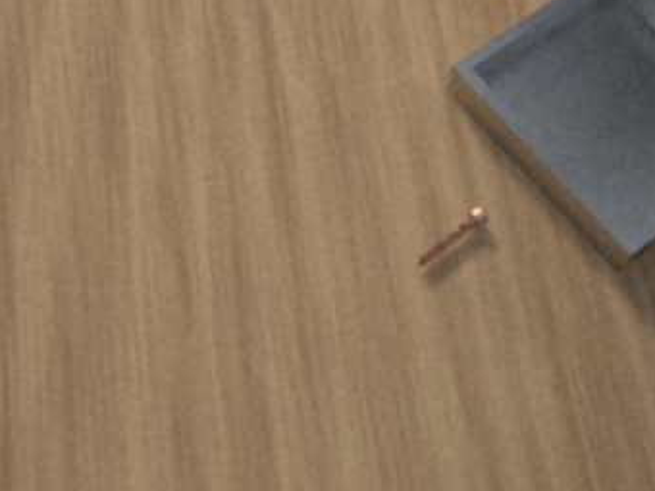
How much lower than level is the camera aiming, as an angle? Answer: about 66 degrees
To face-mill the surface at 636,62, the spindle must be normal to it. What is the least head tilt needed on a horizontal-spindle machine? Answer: about 90 degrees
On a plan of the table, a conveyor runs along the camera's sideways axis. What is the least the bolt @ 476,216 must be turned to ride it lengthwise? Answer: about 39 degrees
